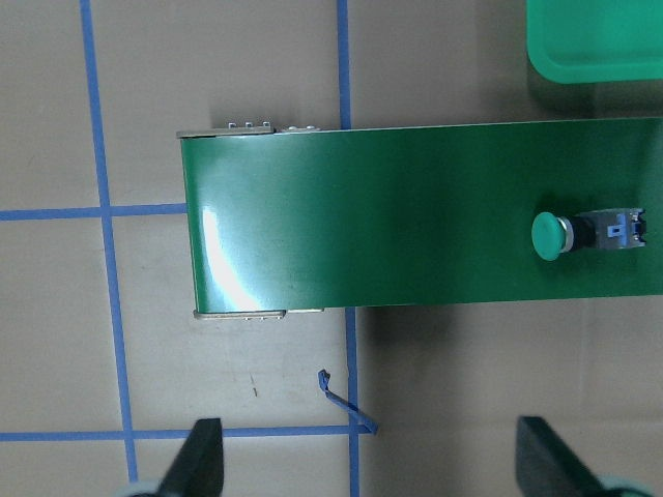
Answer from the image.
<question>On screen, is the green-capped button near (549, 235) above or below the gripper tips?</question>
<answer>In the shot, the green-capped button near (549, 235) is above the gripper tips.</answer>
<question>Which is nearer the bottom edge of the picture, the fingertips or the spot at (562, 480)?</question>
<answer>The spot at (562, 480) is nearer the bottom of the picture than the fingertips.</answer>
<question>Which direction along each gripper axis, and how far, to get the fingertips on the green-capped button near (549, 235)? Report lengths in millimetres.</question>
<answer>It's 157 millimetres right, 46 millimetres up and 222 millimetres forward in the gripper's frame.</answer>
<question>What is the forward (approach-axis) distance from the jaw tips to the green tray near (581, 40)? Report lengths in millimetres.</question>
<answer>About 312 millimetres.</answer>
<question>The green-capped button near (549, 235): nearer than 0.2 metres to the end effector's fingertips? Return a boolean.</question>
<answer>false</answer>
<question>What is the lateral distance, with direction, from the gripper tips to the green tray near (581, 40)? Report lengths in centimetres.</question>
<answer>Looks like 22.0 centimetres right.</answer>
